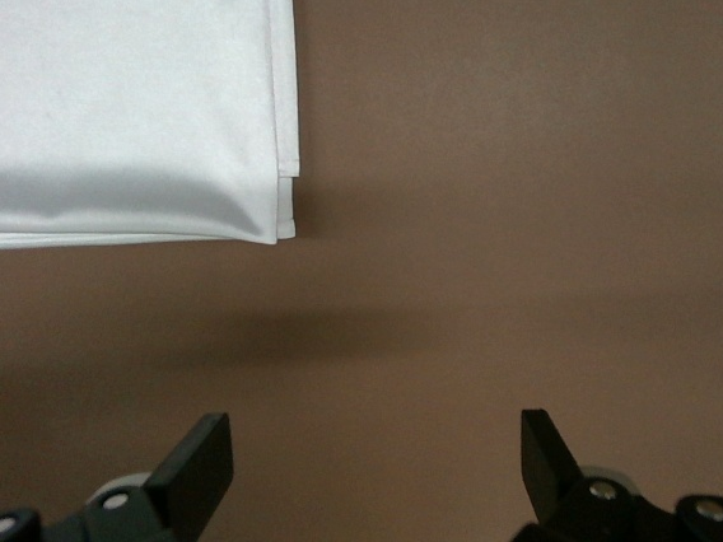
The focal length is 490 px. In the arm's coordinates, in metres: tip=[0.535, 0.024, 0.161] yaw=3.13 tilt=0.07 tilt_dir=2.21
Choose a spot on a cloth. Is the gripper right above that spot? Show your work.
Cloth: at (148, 71)
Spot straight below the gripper: (380, 288)
Gap right in the image ~ -0.132 m
Gap up in the image ~ 0.136 m
Image right, in the arm's axes = (cos(yaw), sin(yaw)) = (cos(3.13), sin(3.13)) = (-1.000, 0.012)
Image up, in the arm's axes = (-sin(yaw), cos(yaw)) = (-0.012, -1.000)
Move = gap right * image right + gap up * image up = -0.132 * (-1.000, 0.012) + 0.136 * (-0.012, -1.000) = (0.130, -0.138) m
New position = tip + move = (0.535, 0.024) + (0.130, -0.138) = (0.665, -0.114) m
Length of the move = sqrt(0.130**2 + (-0.138)**2) = 0.190 m
Lined up (within 0.02 m)? 0.190 >= 0.02, so no
